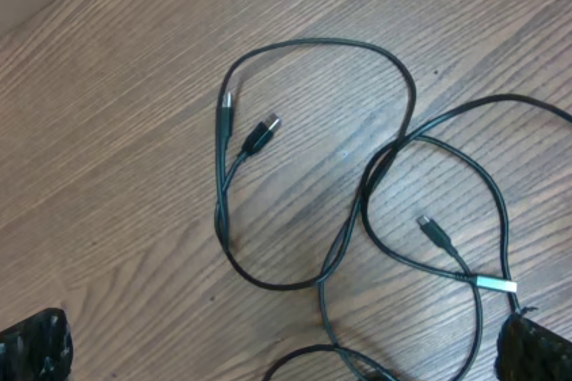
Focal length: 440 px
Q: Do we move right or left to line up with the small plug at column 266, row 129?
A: Left
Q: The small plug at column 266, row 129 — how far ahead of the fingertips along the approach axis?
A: ~28.4 cm
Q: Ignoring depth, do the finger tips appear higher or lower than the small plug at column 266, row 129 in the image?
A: Lower
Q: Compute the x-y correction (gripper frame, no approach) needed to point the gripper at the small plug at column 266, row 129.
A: Left: 2.0 cm, down: 5.5 cm
